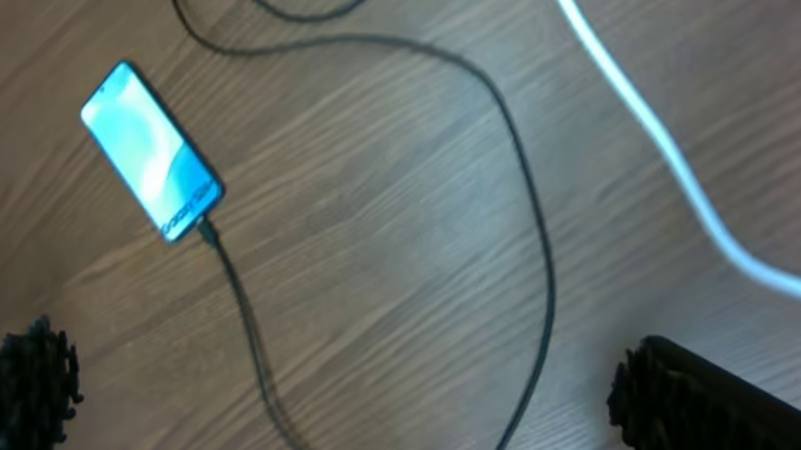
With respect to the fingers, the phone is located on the left.
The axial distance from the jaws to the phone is 0.376m.
